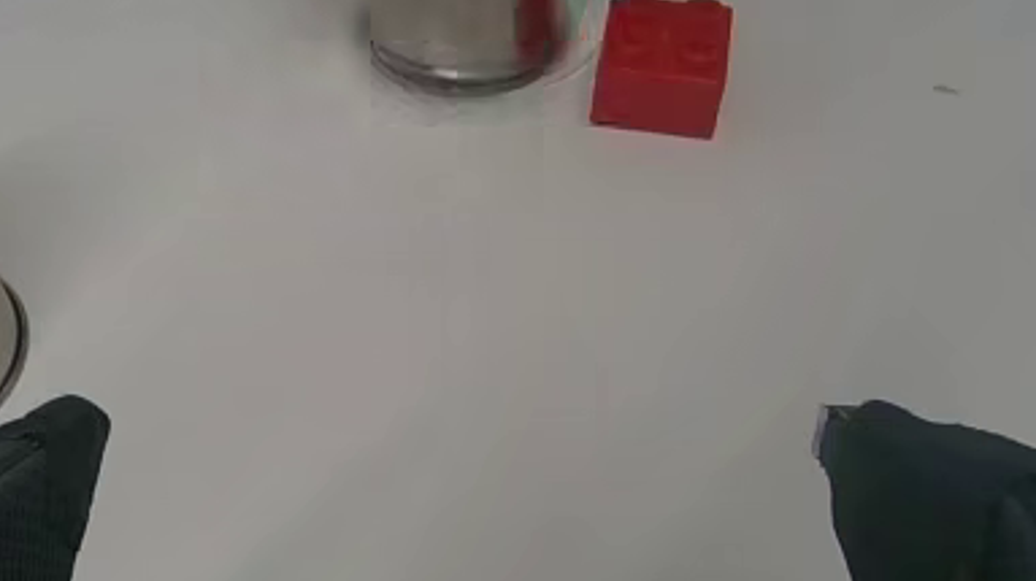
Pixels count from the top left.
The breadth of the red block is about 3.0 cm.
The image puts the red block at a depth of 26.7 cm.
